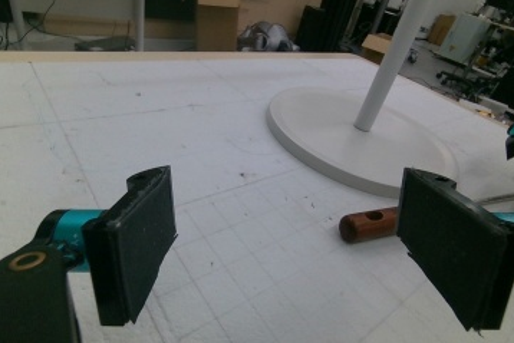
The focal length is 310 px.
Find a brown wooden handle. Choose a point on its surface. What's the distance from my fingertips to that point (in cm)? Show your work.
Where the fingertips would meet: pixel (282, 191), depth ~ 11.4 cm
Brown wooden handle: pixel (363, 226), depth ~ 20.5 cm
Ahead = object depth - fingertip depth = 20.5 - 11.4 = 9.1 cm
Right of the fingertips ~ 6.2 cm
Down from the fingertips ~ 2.9 cm
Straight-line distance = sqrt(ahead**2 + right**2 + down**2) = sqrt(9.1**2 + 6.2**2 + 2.9**2) = 11.4 cm
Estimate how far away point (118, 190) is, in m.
0.208
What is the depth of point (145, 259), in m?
0.078
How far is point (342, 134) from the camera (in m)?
0.324
